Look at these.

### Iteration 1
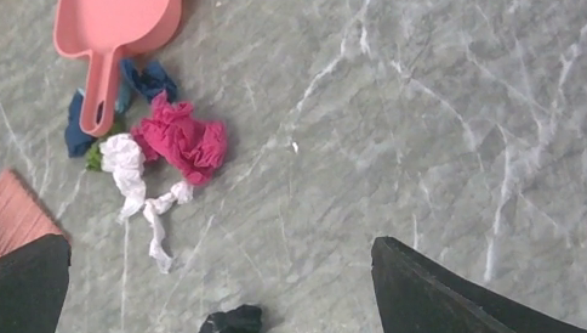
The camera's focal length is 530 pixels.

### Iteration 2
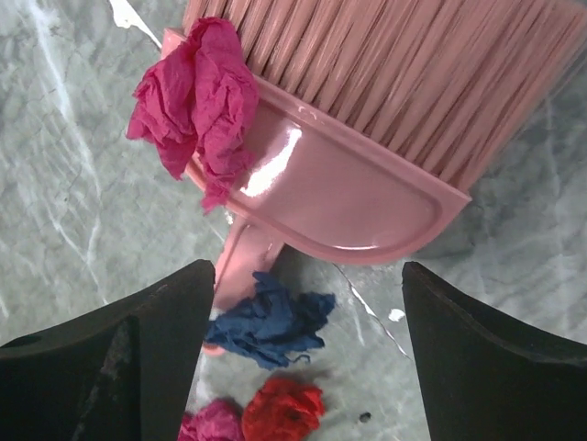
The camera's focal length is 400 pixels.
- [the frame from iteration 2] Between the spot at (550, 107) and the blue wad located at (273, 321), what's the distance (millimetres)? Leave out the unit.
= 127
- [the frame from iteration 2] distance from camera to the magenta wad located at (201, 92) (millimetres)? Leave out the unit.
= 123

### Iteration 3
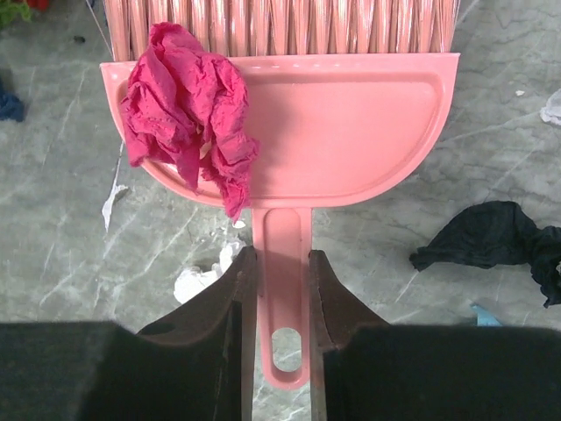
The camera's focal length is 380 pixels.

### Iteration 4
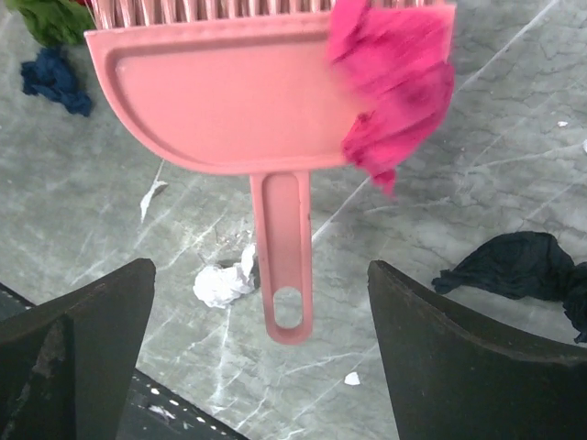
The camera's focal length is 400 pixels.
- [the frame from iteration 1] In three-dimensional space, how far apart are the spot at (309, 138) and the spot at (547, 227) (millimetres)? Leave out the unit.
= 163
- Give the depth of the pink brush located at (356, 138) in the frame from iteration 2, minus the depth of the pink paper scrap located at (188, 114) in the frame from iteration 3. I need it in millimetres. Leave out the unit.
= 23
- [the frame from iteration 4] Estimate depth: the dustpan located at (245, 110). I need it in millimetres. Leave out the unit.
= 136
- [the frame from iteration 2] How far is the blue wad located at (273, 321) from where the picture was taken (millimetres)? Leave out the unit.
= 165
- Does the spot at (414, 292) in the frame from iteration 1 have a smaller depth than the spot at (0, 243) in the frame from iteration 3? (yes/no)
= yes
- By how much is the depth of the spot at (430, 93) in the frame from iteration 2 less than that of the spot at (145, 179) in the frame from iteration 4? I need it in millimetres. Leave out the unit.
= 146
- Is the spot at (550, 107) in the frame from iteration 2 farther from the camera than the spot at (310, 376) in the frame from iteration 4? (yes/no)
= no
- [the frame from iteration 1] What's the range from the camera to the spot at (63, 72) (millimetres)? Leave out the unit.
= 507
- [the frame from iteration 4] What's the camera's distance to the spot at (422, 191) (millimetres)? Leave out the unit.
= 228
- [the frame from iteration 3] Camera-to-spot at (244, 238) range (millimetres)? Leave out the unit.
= 236
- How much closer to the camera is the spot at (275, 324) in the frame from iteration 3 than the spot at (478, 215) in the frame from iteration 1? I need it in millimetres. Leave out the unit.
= 183
